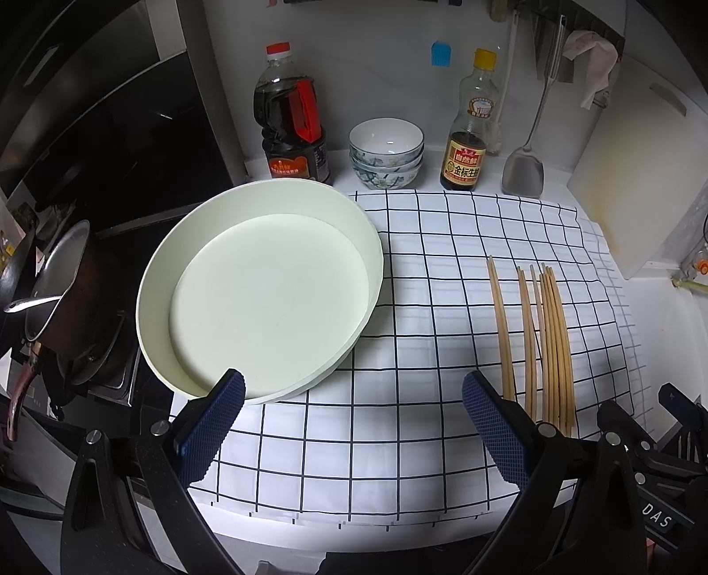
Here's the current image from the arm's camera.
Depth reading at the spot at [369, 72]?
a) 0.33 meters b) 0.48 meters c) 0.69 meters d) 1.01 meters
a
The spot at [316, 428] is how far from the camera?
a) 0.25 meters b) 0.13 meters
a
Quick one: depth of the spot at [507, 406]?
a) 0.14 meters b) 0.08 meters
b
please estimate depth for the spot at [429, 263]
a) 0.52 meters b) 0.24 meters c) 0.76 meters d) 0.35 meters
d
